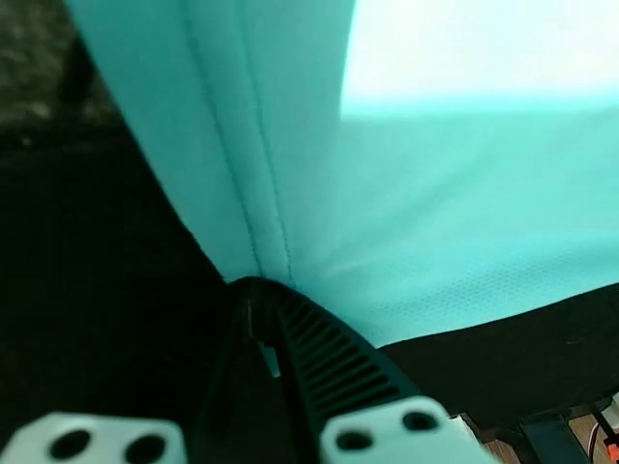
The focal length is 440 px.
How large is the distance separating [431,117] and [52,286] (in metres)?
0.11

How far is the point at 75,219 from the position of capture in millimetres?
104

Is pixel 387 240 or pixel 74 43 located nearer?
pixel 74 43

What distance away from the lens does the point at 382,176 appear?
0.12 m

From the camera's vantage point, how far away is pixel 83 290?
0.12m

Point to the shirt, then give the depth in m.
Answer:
(435, 222), 0.139 m

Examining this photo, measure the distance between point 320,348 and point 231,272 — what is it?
0.04 meters

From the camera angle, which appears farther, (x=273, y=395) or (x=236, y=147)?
(x=273, y=395)

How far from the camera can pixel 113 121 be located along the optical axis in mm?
92

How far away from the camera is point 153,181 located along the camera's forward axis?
103 mm

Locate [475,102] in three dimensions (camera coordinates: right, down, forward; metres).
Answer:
(0.043, -0.033, 0.113)

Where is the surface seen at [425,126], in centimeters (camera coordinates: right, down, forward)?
(3.0, -2.8, 11.4)

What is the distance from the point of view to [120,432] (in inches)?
2.86

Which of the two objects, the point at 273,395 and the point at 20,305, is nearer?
the point at 20,305

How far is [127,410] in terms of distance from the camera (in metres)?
0.08

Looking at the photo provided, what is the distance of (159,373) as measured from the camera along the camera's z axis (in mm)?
90

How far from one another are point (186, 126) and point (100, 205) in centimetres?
2.8

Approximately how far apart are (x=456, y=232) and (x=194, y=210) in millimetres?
85
